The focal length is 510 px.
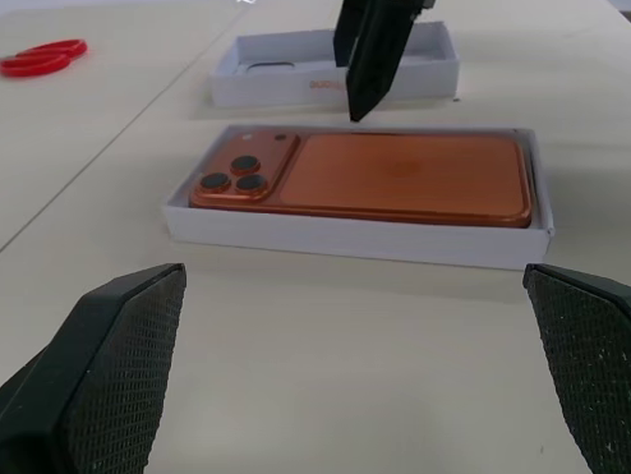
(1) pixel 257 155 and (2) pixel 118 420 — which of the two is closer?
(2) pixel 118 420

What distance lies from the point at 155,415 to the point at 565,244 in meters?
0.204

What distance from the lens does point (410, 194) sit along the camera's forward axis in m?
0.229

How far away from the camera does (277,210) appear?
0.233m

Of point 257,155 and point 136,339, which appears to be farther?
point 257,155

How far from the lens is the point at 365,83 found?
29.3 cm

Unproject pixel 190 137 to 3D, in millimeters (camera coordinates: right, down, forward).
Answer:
(-87, -70, 354)

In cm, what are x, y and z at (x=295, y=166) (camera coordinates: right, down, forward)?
(-1.0, -3.6, 25.8)

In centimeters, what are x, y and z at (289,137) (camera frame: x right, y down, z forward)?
(-1.4, -5.5, 27.9)

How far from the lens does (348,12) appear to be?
1.024 ft

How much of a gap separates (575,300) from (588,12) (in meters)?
0.535

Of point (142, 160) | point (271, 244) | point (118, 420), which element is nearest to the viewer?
point (118, 420)

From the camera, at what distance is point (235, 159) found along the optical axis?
26.2cm

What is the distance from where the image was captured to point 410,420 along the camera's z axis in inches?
6.48

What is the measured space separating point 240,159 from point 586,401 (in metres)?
0.210

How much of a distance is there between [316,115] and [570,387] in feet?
0.970

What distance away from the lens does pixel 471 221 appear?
0.706 feet

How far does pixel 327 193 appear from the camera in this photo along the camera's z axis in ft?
0.777

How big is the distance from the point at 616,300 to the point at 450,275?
0.148 m

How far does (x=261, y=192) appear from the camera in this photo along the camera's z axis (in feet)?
0.782

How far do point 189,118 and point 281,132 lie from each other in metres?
0.128

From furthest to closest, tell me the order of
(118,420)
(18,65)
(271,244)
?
(18,65)
(271,244)
(118,420)
